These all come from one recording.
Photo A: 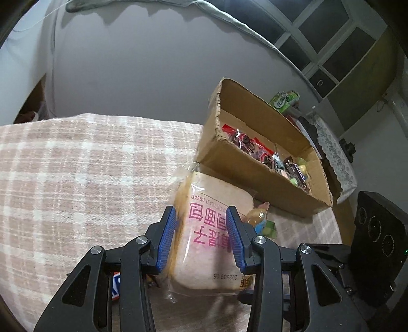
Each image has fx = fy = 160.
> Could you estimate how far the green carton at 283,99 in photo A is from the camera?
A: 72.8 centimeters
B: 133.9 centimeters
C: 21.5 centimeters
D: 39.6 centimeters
A: 72.8 centimeters
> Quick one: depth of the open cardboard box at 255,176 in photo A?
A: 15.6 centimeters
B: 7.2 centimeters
A: 15.6 centimeters
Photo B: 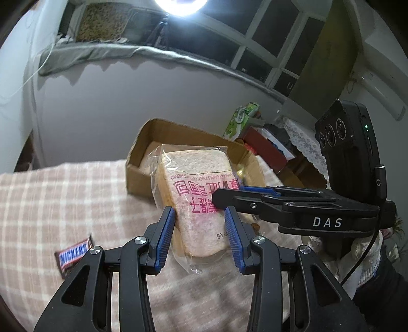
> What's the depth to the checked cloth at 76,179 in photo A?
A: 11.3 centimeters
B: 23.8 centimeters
A: 11.3 centimeters
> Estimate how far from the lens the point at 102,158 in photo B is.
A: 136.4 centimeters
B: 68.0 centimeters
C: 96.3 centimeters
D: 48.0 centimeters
B: 68.0 centimeters
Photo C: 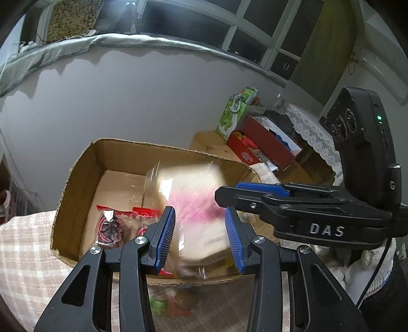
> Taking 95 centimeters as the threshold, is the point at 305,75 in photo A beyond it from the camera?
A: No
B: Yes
B: Yes
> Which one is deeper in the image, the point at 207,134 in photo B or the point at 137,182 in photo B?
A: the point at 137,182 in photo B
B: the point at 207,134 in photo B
B: the point at 207,134 in photo B
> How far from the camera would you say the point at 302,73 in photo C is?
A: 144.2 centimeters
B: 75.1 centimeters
B: 75.1 centimeters
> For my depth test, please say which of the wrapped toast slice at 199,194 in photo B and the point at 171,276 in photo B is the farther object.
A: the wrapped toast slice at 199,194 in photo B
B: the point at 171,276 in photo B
B: the point at 171,276 in photo B
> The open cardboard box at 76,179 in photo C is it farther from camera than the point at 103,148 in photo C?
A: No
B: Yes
A: No
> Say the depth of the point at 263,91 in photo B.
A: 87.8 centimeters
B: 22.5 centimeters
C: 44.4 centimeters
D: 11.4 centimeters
A: 87.8 centimeters
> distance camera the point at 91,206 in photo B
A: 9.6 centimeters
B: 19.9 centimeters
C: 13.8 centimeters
B: 19.9 centimeters
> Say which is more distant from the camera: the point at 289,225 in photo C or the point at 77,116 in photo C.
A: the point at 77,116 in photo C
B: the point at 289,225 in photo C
A: the point at 77,116 in photo C
